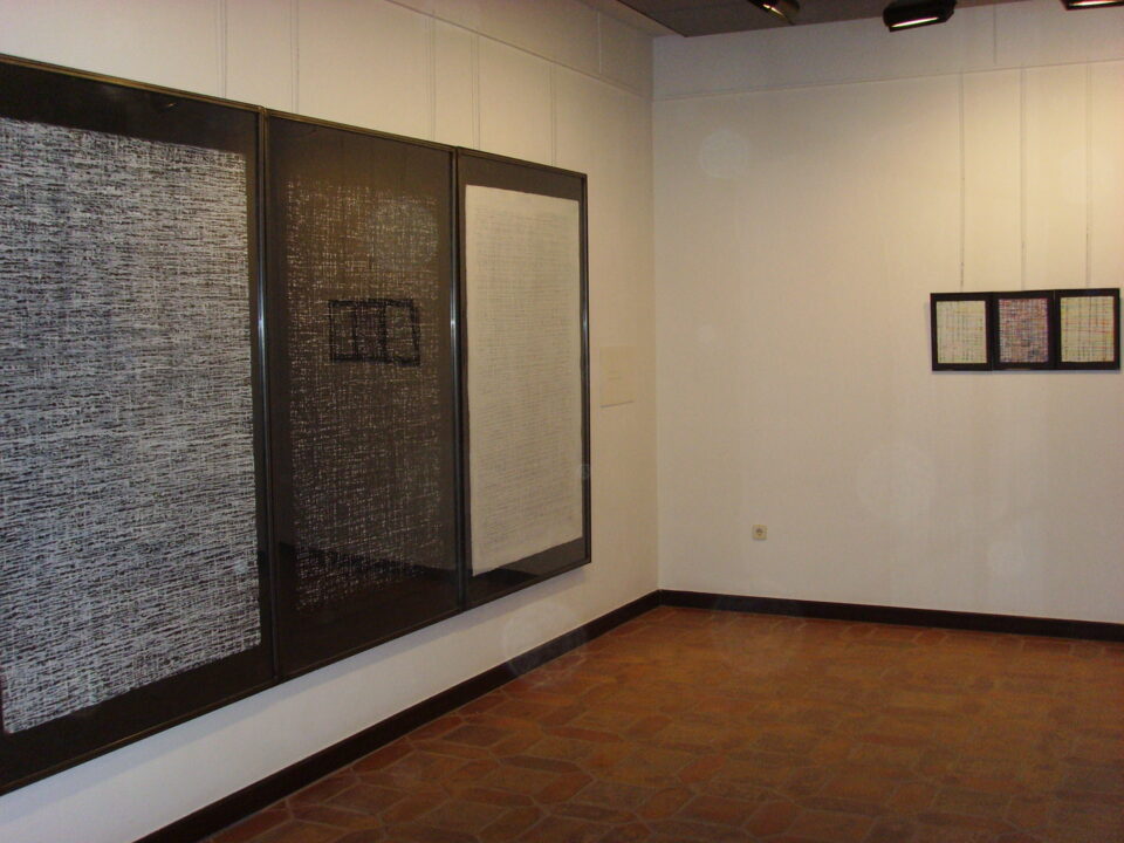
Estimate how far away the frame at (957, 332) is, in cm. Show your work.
Edge pixels: (961, 292), (961, 371)
Physical span ≈ 38.2 cm
Apparent span = 371 − 292 = 79 px
Focal length ≈ 1270 px
Distance = focal length × physical span / apparent span = 1270 × 38.2 / 79 = 614.1 cm
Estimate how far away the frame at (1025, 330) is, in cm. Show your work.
Edge pixels: (1026, 291), (1026, 369)
Physical span ≈ 37.3 cm
Apparent span = 369 − 291 = 78 px
Distance = focal length × physical span / apparent span = 1270 × 37.3 / 78 = 607.3 cm
